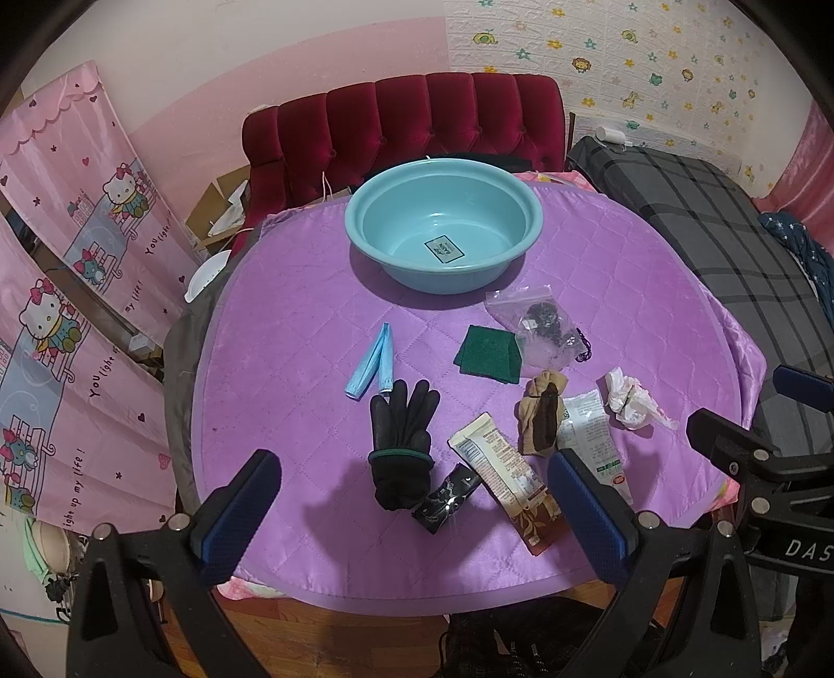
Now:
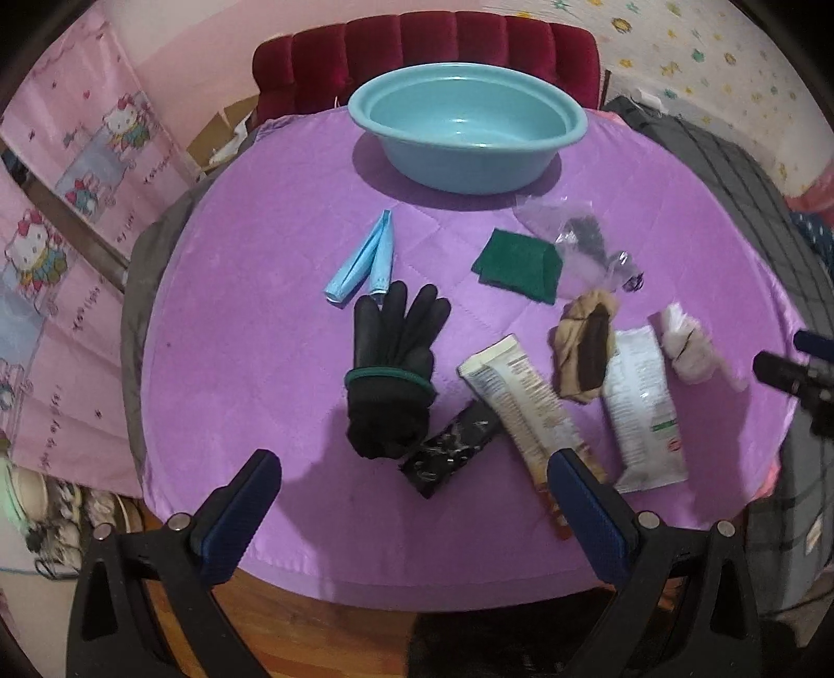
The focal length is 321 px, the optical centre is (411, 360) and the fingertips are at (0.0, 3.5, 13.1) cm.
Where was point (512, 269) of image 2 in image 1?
[485, 359]
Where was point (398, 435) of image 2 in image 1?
[410, 493]
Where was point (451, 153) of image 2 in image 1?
[432, 273]
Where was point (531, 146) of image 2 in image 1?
[493, 262]
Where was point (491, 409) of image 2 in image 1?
[473, 469]
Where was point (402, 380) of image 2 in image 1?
[410, 456]
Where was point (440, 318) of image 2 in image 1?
[432, 406]
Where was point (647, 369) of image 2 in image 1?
[593, 425]
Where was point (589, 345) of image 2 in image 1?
[542, 416]
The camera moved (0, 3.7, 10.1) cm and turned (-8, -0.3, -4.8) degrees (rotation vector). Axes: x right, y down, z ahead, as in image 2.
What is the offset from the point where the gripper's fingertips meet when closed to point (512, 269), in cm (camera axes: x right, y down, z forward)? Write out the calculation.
In image 1: (485, 359)
Lens distortion: too large to triangulate
Estimated depth ≈ 27.1 cm
Right of the camera ≈ 9.1 cm
Down from the camera ≈ -8.2 cm
Offset = (right, down, depth) - fingertips = (9.1, -8.2, 27.1) - (0.0, 3.5, 13.1) = (9.1, -11.7, 14.0) cm
Between the fingers? no
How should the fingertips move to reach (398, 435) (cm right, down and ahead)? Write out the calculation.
In image 1: (410, 493)
Lens distortion: small
With the camera's turn undone = (410, 493) rotated by (8, 0.3, 4.8) degrees = (403, 443)
Parallax in y = 443 - 435 = 8 px, too small to triangulate
Estimated depth ≈ 20.3 cm
Right of the camera = (x - centre x) × depth / focal length = (398 - 411) × 20.3 / 321 = -0.8 cm
Down from the camera = (y - centre y) × depth / focal length = (435 - 360) × 20.3 / 321 = 4.7 cm
Offset = (right, down, depth) - fingertips = (-0.8, 4.7, 20.3) - (0.0, 3.5, 13.1) = (-0.8, 1.2, 7.2) cm
Between the fingers? no
